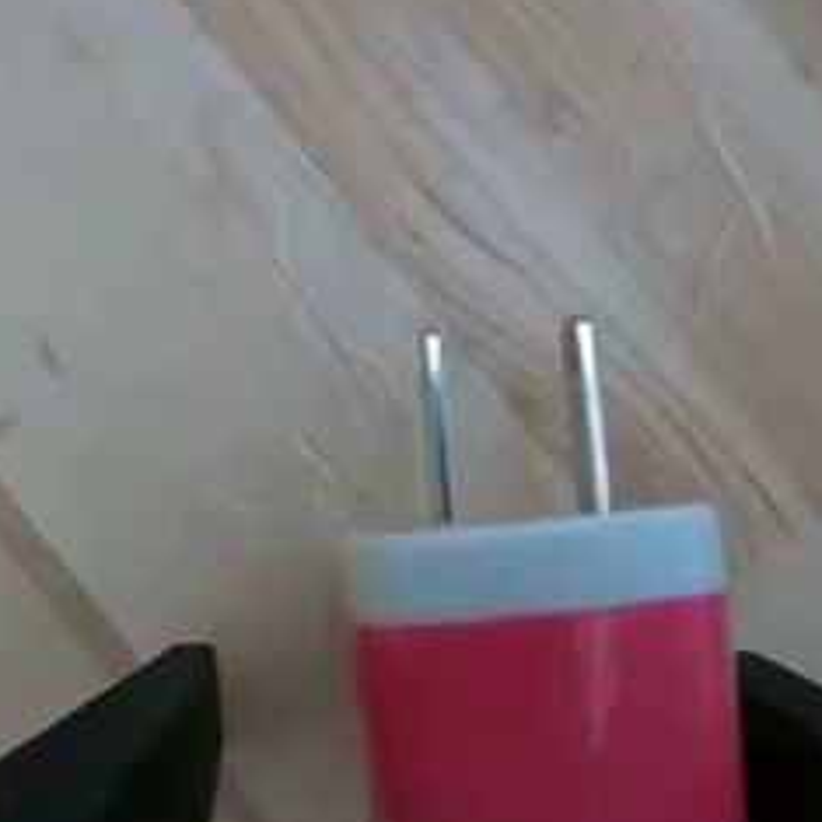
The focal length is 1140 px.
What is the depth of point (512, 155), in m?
0.111
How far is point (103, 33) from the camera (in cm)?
11.1
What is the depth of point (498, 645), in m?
0.078
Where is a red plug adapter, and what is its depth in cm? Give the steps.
Location: (547, 687)
Edges: (358, 675), (727, 638)
Span in pixels = sqrt((727 - 358)**2 + (675 - 638)**2) = 371 px
True span ~ 2.6 cm
Distance from the camera = focal length * true span / span in pixels = 1140 * 2.6 / 371 = 8.0 cm
